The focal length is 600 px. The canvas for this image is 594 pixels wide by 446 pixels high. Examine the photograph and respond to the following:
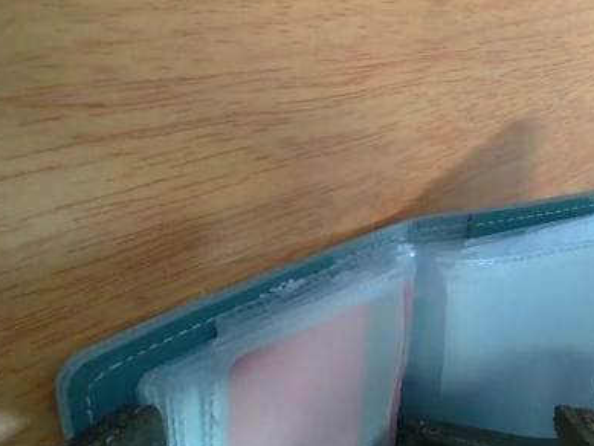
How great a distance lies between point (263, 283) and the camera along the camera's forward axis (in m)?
0.12

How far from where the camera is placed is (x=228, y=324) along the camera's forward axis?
0.11m

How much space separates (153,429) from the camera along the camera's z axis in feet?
0.31

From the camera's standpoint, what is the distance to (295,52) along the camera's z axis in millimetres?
110

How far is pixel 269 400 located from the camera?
108mm

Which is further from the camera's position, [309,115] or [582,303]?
[582,303]

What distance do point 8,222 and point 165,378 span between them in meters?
0.03

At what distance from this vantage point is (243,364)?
0.335 ft

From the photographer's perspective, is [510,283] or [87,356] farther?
[510,283]

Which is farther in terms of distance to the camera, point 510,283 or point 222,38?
point 510,283

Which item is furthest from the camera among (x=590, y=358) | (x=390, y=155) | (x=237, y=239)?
(x=590, y=358)

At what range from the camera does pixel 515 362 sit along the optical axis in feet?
0.48

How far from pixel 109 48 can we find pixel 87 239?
28 millimetres

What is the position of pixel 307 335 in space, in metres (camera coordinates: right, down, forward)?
(0.002, 0.021, 0.112)

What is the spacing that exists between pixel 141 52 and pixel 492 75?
0.10 m

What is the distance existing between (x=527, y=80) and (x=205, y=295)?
0.12 metres

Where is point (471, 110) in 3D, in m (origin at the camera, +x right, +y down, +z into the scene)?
(0.045, -0.029, 0.152)

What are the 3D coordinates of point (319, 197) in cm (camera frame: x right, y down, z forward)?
(0.5, -0.5, 12.3)

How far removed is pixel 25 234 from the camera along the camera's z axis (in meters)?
0.09

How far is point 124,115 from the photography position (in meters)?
0.09

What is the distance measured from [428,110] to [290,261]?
2.00 inches

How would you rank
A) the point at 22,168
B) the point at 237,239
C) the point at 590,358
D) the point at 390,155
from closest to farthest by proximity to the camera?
the point at 22,168, the point at 237,239, the point at 390,155, the point at 590,358

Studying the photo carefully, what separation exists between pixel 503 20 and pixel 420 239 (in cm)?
6.3
